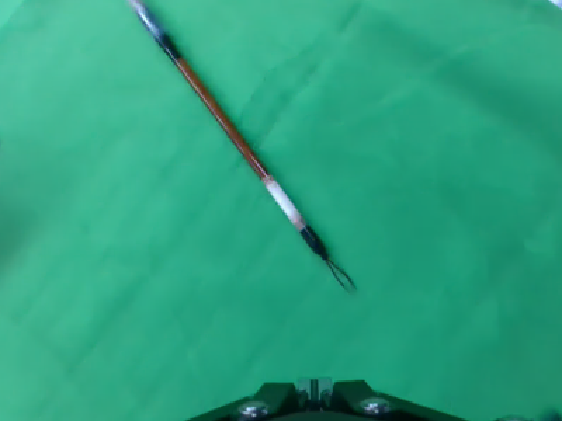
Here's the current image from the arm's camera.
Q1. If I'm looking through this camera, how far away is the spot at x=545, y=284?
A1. Maybe 16.1 inches.

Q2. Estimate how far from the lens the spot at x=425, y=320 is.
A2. Maybe 16.4 inches.

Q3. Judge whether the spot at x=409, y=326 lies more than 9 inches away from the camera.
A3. Yes.

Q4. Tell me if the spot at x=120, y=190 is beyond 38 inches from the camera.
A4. No.

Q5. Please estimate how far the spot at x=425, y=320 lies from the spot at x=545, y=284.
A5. Looks like 3.3 inches.

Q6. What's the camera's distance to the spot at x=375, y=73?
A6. Roughly 16.6 inches.

